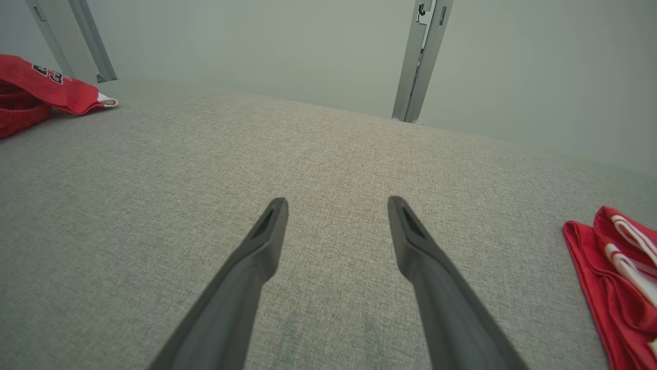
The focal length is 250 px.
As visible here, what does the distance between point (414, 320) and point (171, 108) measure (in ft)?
1.249

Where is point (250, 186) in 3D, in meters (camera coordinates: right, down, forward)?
(-0.067, 0.004, 0.221)

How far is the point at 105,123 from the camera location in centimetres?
30.3

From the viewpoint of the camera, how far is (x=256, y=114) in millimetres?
338

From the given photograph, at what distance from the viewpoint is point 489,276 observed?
167 mm

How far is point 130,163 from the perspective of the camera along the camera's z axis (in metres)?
0.243

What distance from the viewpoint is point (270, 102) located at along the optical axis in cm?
38.4

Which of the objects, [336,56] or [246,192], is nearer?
[246,192]

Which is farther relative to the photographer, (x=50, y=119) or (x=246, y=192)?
(x=50, y=119)

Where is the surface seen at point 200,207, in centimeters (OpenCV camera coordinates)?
(-10.3, 2.0, 20.3)

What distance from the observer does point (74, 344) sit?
0.426 feet

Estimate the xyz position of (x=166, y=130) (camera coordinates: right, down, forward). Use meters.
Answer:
(-0.189, -0.061, 0.293)

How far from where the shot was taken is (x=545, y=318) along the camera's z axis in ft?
0.485

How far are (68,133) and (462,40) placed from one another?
660 mm

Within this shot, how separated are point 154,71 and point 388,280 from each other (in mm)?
878

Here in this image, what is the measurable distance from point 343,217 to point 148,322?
5.44 inches

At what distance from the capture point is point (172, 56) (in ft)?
2.252

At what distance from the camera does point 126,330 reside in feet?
0.445

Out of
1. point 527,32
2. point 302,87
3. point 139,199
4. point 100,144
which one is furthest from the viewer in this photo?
point 302,87

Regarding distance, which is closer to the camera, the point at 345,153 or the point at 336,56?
the point at 345,153

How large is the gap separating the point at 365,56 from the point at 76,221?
22.27 inches

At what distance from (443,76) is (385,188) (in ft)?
1.498

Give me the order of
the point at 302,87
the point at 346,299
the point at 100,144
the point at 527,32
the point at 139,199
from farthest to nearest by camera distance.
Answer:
the point at 302,87
the point at 527,32
the point at 100,144
the point at 139,199
the point at 346,299
